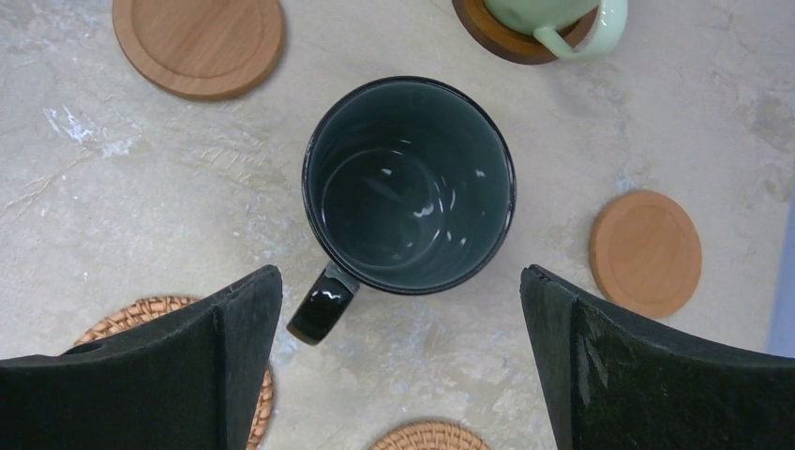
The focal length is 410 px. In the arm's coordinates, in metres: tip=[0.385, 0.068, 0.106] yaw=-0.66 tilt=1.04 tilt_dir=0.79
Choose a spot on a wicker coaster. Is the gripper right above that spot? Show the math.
Wicker coaster: at (440, 433)
Where the gripper would land: (393, 274)
Error right in the picture: about 0.045 m
Error up in the picture: about -0.093 m
Picture right, in the arm's axes = (cos(yaw), sin(yaw)) = (cos(-0.66), sin(-0.66)) = (0.790, -0.613)
Picture up, in the arm's axes = (-sin(yaw), cos(yaw)) = (0.613, 0.790)
Move = error right * picture right + error up * picture up = 0.045 * (0.790, -0.613) + (-0.093) * (0.613, 0.790) = (-0.021, -0.101) m
New position = tip + move = (0.385, 0.068) + (-0.021, -0.101) = (0.364, -0.033) m
Distance to move = sqrt((-0.021)^2 + (-0.101)^2) = 0.103 m
Lined up (within 0.02 m)? 0.103 >= 0.02, so no
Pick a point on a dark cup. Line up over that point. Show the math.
Dark cup: at (410, 187)
Where the gripper would land: (393, 274)
Error right in the picture: about 0.024 m
Error up in the picture: about 0.054 m
Picture right, in the arm's axes = (cos(yaw), sin(yaw)) = (cos(-0.66), sin(-0.66)) = (0.790, -0.613)
Picture up, in the arm's axes = (-sin(yaw), cos(yaw)) = (0.613, 0.790)
Move = error right * picture right + error up * picture up = 0.024 * (0.790, -0.613) + 0.054 * (0.613, 0.790) = (0.052, 0.028) m
New position = tip + move = (0.385, 0.068) + (0.052, 0.028) = (0.437, 0.096) m
Distance to move = sqrt(0.052^2 + 0.028^2) = 0.059 m
Lined up before the move (within 0.02 m)? 0.059 >= 0.02, so no
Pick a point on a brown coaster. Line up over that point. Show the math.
Brown coaster: at (644, 234)
Where the gripper would land: (393, 274)
Error right in the picture: about 0.193 m
Error up in the picture: about 0.030 m
Picture right, in the arm's axes = (cos(yaw), sin(yaw)) = (cos(-0.66), sin(-0.66)) = (0.790, -0.613)
Picture up, in the arm's axes = (-sin(yaw), cos(yaw)) = (0.613, 0.790)
Move = error right * picture right + error up * picture up = 0.193 * (0.790, -0.613) + 0.030 * (0.613, 0.790) = (0.171, -0.095) m
New position = tip + move = (0.385, 0.068) + (0.171, -0.095) = (0.556, -0.027) m
Distance to move = sqrt(0.171^2 + (-0.095)^2) = 0.196 m
Lined up before the move (within 0.02 m)? 0.196 >= 0.02, so no
